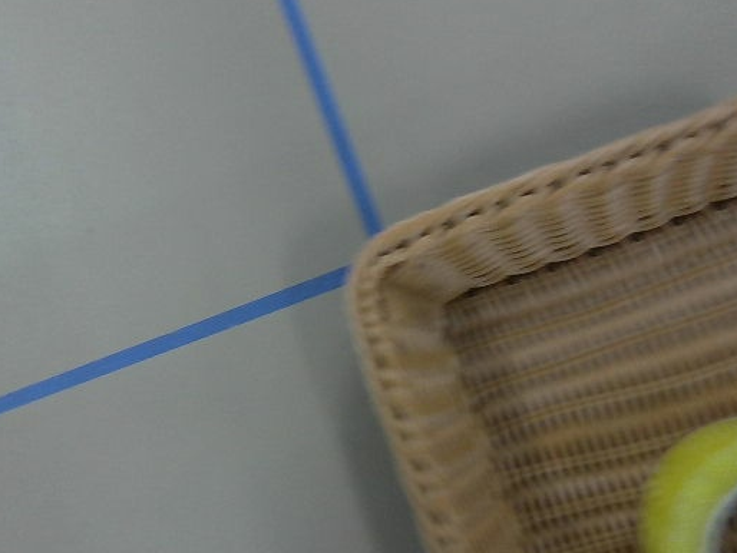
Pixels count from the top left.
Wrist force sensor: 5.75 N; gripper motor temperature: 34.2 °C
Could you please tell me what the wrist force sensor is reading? The wrist force sensor is reading 5.75 N.
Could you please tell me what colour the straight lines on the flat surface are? The straight lines are blue.
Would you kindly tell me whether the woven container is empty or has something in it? It is not empty, as part of an object can be seen inside it.
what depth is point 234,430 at 14.5 inches.
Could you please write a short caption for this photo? The corner of a woven basket rests on a grey surface marked with blue lines, with a curved yellow object inside.
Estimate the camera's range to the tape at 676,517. 11.5 inches.
